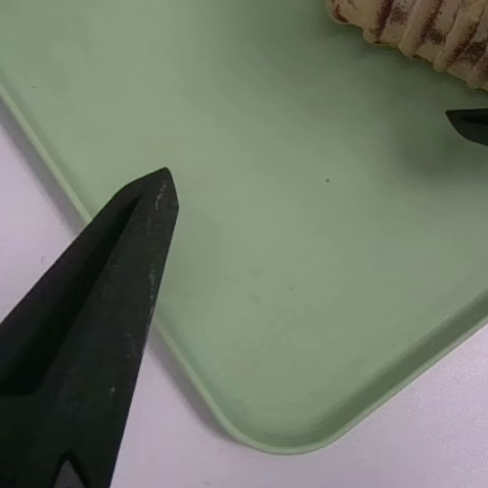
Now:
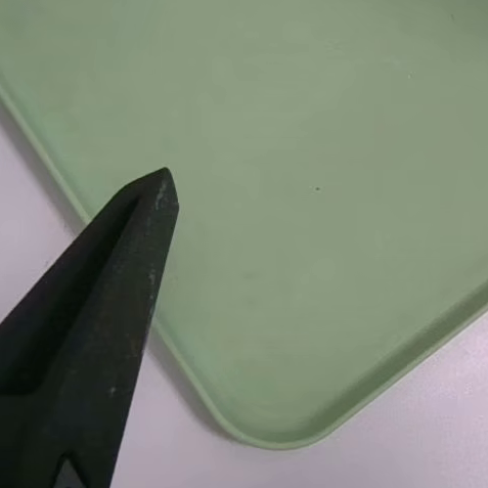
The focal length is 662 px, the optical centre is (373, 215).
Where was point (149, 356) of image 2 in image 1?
[150, 355]
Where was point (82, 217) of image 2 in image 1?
[81, 213]
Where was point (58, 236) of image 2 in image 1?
[56, 232]
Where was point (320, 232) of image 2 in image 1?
[329, 226]
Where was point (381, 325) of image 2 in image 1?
[391, 324]
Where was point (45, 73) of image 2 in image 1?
[39, 55]
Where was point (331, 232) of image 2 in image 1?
[341, 226]
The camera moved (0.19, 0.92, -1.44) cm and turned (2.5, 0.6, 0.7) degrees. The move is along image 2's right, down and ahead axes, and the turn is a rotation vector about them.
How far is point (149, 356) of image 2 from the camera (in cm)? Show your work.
Same point in image 1: (150, 355)
Lens distortion: small
Corrected for the turn = (150, 355) rotated by (-2.5, -0.6, -0.7) degrees = (142, 389)
Parallax in y = 389 - 356 = 33 px
Pixels from centre = 389 - 215 = 174 px
Depth = (focal length * move down - pixels from centre * move ahead) / parallax = (662 * 0.92 - 174 * (-1.44)) / 33 = (609.04 - (-250.56)) / 33 = 859.6 / 33 = 26.0 cm
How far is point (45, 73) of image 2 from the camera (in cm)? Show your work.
Same point in image 1: (39, 55)
Lens distortion: small
Corrected for the turn = (39, 55) rotated by (-2.5, -0.6, -0.7) degrees = (32, 89)
Parallax in y = 89 - 73 = 16 px
Pixels from centre = 89 - 215 = -126 px
Depth = (focal length * move down - pixels from centre * move ahead) / parallax = (662 * 0.92 - (-126) * (-1.44)) / 16 = (609.04 - 181.44) / 16 = 427.6 / 16 = 26.7 cm
